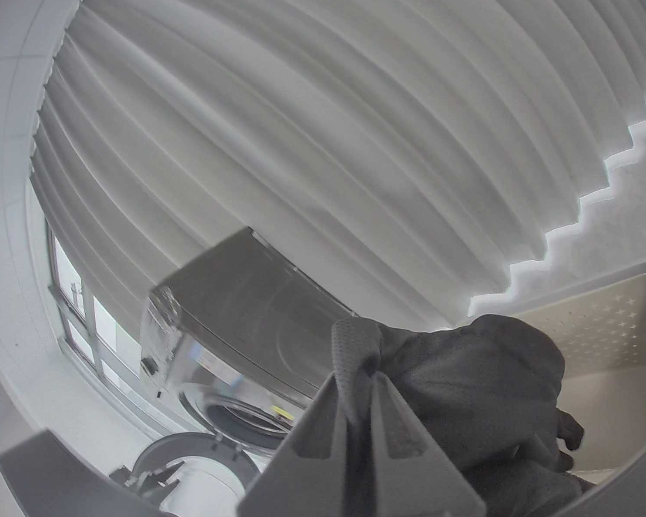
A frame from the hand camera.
<question>What's the camera's distance to the spot at pixel (529, 243)?</question>
<answer>Roughly 55 cm</answer>
<question>Checking: how far is the spot at pixel (544, 226) from the spot at pixel (541, 178)?</question>
<answer>Roughly 18 cm</answer>
<question>The spot at pixel (451, 179) and the spot at pixel (245, 256): distance?</question>
<answer>Roughly 63 cm</answer>
<question>I need the actual distance from the spot at pixel (429, 88) to the spot at pixel (529, 243), not the on-screen one.</question>
<answer>Roughly 58 cm</answer>
<question>Depth to the spot at pixel (451, 179), please.</question>
<answer>Roughly 57 cm</answer>
<question>What is the distance between the camera and the spot at pixel (245, 256)?</question>
<answer>Roughly 62 cm</answer>
